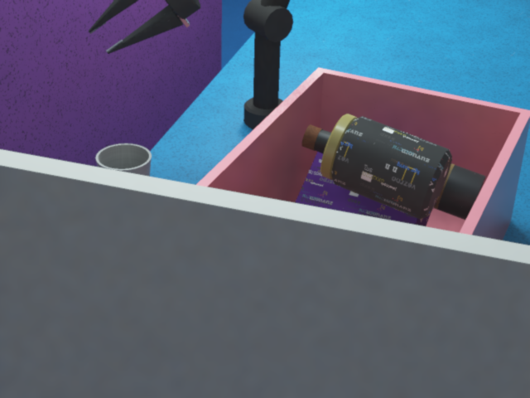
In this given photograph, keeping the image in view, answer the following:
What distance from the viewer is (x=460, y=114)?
1.249 metres

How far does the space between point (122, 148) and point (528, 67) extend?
88.1 centimetres

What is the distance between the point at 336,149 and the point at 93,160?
0.881 meters

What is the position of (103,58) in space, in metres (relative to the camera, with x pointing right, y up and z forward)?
(-0.314, 0.274, 1.821)

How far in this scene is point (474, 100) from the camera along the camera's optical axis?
1240 mm

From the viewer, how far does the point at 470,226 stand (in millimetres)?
975

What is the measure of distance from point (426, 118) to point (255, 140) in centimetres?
27.4

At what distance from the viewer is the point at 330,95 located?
1319 millimetres

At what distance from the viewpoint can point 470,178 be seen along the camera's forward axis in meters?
1.138

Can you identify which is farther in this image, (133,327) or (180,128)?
(180,128)

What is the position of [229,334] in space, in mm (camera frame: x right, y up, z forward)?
(-25, -95, 653)

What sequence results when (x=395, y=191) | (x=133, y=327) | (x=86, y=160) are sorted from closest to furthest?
1. (x=133, y=327)
2. (x=395, y=191)
3. (x=86, y=160)

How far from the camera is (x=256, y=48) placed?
1464 millimetres

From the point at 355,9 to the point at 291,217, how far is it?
1.502 metres

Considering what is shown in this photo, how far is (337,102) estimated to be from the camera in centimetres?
131.9

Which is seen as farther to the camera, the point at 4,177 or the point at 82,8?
the point at 82,8

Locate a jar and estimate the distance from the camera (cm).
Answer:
(386,165), 106.6 cm

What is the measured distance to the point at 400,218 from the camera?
1.176 meters
